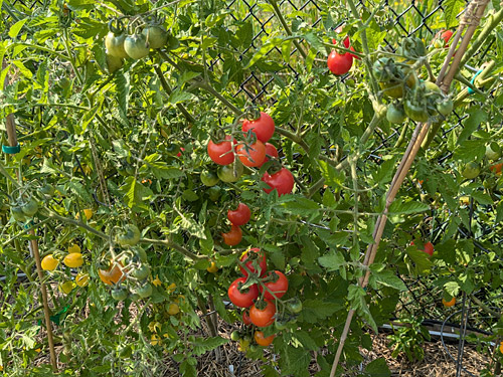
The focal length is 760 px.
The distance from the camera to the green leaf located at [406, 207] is 744 mm.
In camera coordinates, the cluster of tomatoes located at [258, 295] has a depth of 891 mm.
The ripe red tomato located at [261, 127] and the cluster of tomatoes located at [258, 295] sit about 209 mm from each other.
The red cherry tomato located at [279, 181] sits 849 mm from the camera.
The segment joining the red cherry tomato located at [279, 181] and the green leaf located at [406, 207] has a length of 162 mm.
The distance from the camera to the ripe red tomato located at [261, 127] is 804 mm.
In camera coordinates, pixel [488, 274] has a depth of 1019 mm.
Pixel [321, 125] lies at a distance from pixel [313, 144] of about 37 mm.
